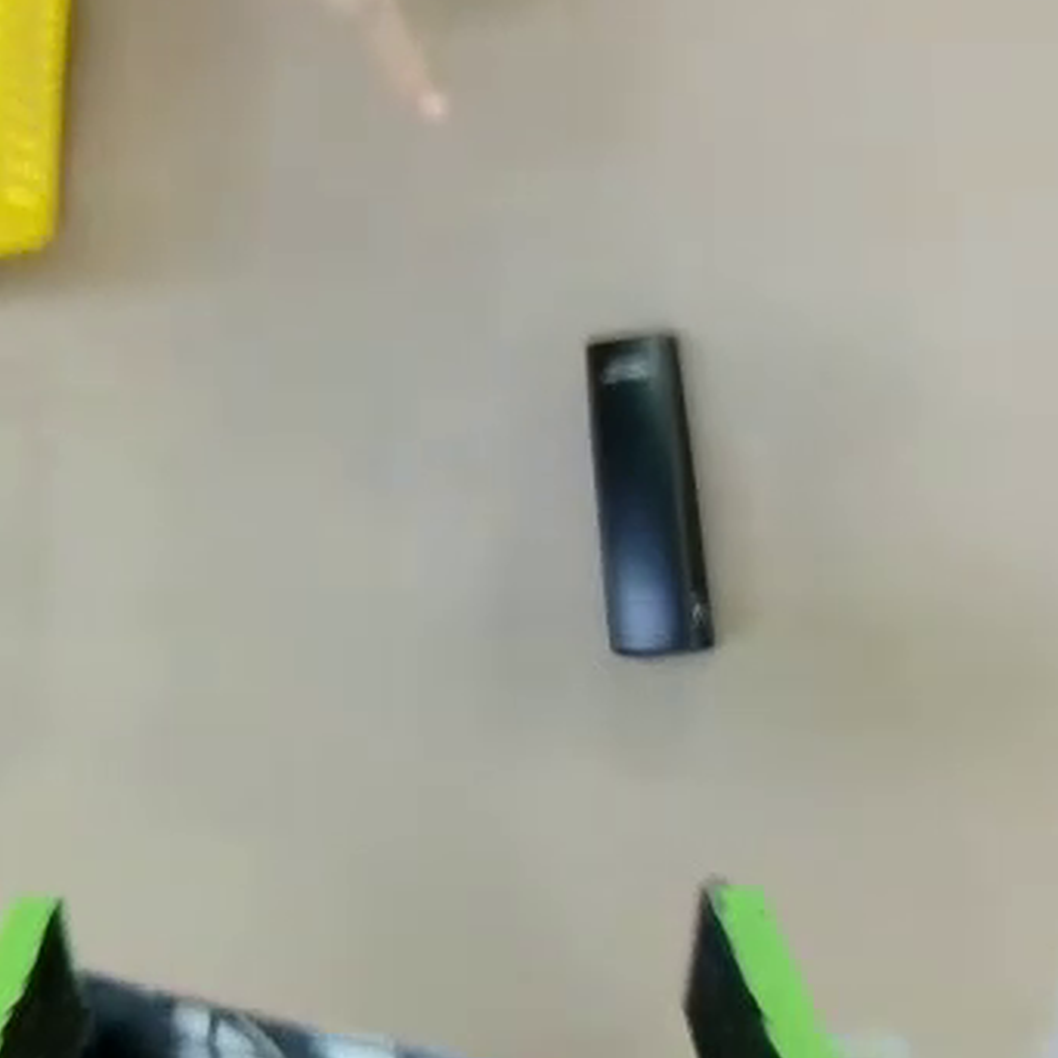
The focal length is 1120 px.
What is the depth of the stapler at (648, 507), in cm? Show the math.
Actual span ≈ 11.0 cm
Edge pixels: (631, 334), (663, 658)
Apparent span = sqrt((663 - 631)^2 + (658 - 334)^2) = 326 px
Depth = focal length * actual span / apparent span = 1120 * 11.0 / 326 = 37.8 cm
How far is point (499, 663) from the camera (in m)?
0.44
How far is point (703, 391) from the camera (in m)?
0.40
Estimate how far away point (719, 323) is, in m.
0.39
